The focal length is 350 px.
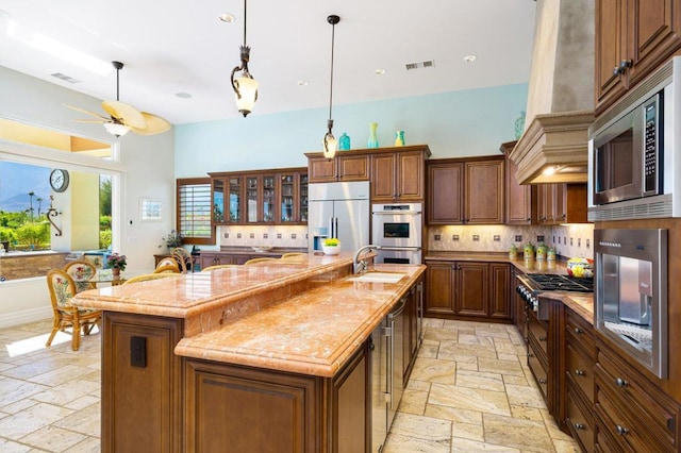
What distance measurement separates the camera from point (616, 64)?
1489 mm

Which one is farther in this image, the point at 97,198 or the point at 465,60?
the point at 97,198

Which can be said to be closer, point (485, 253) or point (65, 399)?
point (65, 399)

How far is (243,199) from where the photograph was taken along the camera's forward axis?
6.79 meters

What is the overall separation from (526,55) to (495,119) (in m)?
1.14

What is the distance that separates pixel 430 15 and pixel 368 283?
113 inches

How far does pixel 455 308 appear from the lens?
17.1 ft

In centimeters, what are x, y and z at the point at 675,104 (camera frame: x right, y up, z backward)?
(101, 37, -106)

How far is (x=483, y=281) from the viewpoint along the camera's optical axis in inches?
200

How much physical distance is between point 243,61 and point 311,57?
2.21 metres

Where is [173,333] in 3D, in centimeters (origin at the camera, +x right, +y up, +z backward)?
(-69, -45, -147)

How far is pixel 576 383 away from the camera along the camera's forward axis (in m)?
2.17

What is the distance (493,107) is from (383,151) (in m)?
1.88

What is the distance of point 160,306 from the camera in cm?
146

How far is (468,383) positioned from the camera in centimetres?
319

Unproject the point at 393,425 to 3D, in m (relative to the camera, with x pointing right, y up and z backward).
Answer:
(0.38, -1.43, -2.52)

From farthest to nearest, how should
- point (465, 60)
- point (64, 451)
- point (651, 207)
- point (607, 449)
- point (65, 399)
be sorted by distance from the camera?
1. point (465, 60)
2. point (65, 399)
3. point (64, 451)
4. point (607, 449)
5. point (651, 207)

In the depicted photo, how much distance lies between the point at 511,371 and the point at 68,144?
23.7 ft

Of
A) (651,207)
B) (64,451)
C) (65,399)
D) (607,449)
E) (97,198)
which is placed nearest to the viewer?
(651,207)

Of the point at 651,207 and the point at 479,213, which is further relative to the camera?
the point at 479,213

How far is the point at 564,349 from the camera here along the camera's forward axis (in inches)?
93.4

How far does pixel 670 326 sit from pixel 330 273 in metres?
2.23

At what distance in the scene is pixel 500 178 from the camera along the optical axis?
5.27 metres
